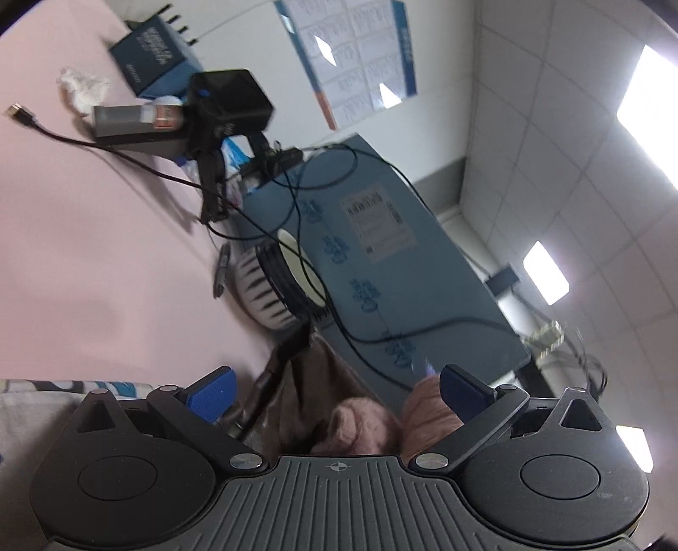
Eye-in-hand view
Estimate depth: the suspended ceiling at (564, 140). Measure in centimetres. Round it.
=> 162 centimetres
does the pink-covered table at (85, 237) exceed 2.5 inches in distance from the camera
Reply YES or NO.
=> YES
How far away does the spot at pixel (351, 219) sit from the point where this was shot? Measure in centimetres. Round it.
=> 47 centimetres
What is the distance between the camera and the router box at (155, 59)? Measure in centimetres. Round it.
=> 30 centimetres
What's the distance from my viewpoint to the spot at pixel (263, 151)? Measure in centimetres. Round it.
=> 55 centimetres
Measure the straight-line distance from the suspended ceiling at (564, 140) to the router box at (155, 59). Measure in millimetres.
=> 2369 millimetres
